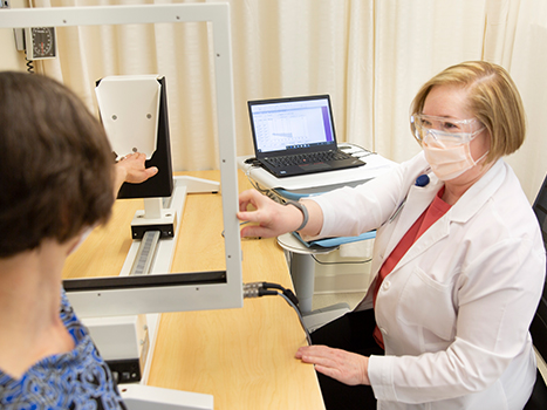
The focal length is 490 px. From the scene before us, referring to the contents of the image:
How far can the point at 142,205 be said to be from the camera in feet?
5.64

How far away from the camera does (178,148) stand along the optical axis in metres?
2.22

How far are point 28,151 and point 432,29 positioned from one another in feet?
6.94

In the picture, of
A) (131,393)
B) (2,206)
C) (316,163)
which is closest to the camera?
(2,206)

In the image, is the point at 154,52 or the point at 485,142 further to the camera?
the point at 154,52

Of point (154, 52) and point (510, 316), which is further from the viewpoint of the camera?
point (154, 52)

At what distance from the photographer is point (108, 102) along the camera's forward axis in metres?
1.20

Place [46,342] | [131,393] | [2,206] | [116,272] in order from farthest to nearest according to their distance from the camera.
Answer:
1. [116,272]
2. [131,393]
3. [46,342]
4. [2,206]

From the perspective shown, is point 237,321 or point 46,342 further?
point 237,321

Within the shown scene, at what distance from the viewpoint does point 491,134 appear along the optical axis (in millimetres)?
1048

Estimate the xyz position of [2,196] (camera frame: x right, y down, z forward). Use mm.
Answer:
(-239, -8, 436)

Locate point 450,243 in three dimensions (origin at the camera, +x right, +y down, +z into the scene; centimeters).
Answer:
(38, 8, 105)

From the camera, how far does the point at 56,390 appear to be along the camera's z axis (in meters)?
0.52

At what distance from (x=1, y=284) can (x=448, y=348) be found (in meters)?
0.84

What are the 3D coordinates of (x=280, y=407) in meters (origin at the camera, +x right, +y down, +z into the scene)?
(0.01, 0.35, 0.85)

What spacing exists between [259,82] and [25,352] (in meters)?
1.82

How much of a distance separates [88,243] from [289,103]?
92cm

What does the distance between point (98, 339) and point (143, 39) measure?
1556 millimetres

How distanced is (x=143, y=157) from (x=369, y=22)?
4.24ft

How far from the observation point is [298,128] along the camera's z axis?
1.93 meters

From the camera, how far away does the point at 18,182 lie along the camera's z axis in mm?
437

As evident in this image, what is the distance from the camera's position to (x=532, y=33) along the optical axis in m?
2.14

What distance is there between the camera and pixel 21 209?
0.45 meters
